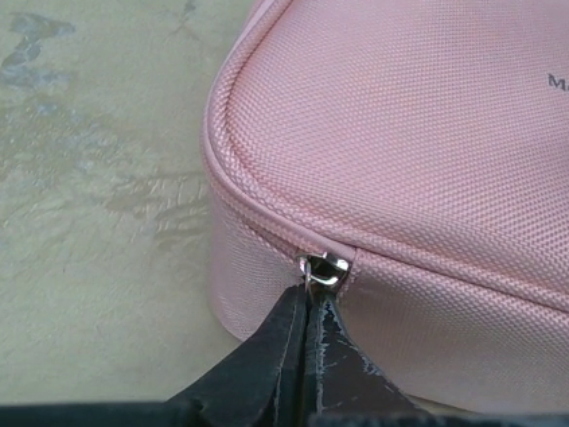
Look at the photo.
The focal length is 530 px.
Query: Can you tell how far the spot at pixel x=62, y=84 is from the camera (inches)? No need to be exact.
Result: The spot at pixel x=62, y=84 sits about 11 inches away.
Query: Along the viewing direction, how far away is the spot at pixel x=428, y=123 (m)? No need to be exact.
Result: It's roughly 0.15 metres from the lens.
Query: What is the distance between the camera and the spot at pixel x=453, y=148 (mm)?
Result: It's 143 millimetres away.
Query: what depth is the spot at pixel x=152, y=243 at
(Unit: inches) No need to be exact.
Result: I'd estimate 9 inches.
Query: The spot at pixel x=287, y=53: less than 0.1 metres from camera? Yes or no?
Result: No.
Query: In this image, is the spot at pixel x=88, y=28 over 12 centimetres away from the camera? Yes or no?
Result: Yes.
